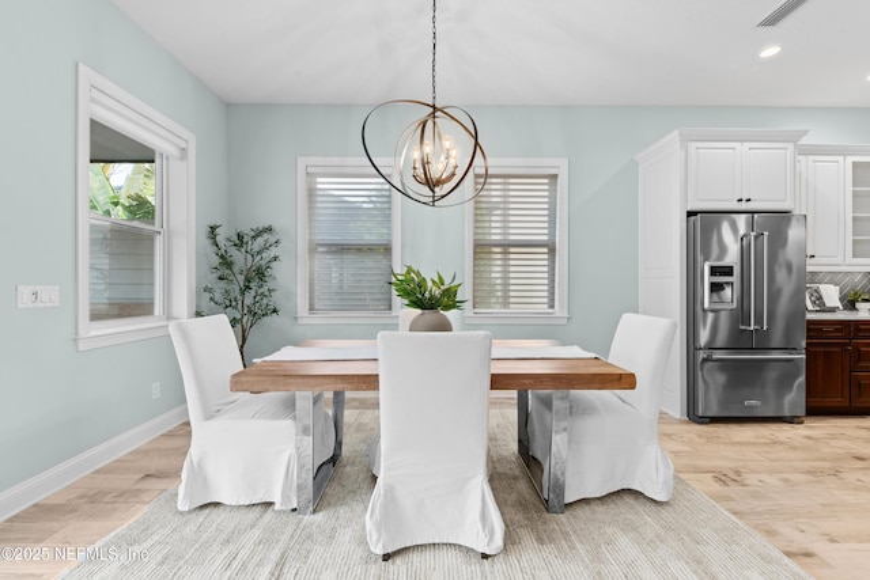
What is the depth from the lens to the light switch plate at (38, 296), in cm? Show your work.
Opposite edges: (16, 296), (59, 296)
Physical size across the line of sight ≈ 21.6 cm
Size in pixels = 59 - 16 = 43 px
Focal length ≈ 520 px
Depth = focal length * physical size / size in pixels = 520 * 21.6 / 43 = 261.2 cm
